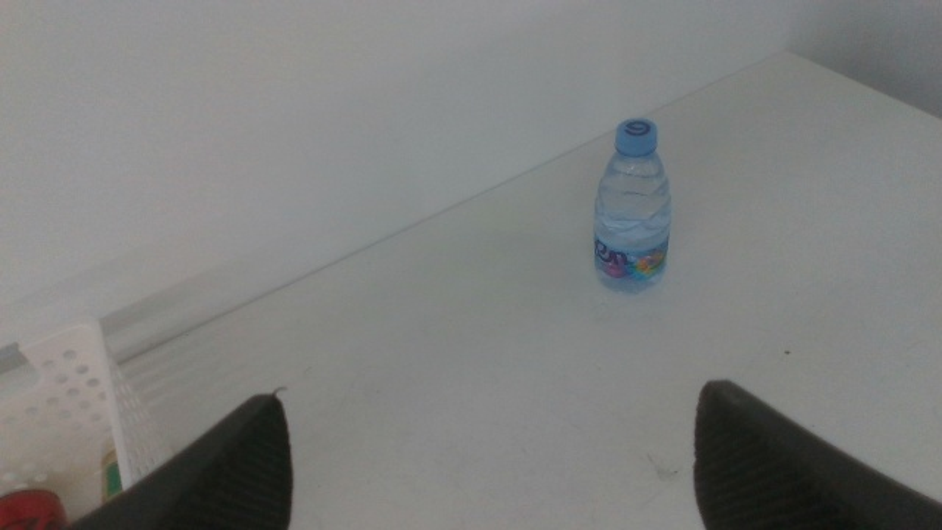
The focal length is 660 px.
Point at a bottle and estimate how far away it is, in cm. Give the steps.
Position in the image: (633, 200)
Opposite edges: (595, 206), (670, 206)
Apparent span = 670 - 595 = 75 px
True span ≈ 6.1 cm
Depth = focal length · true span / apparent span = 660 · 6.1 / 75 = 53.7 cm
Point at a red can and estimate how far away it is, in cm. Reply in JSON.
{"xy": [31, 507], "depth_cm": 48.4}
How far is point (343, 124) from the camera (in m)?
0.605
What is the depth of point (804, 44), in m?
0.874
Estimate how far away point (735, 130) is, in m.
0.754
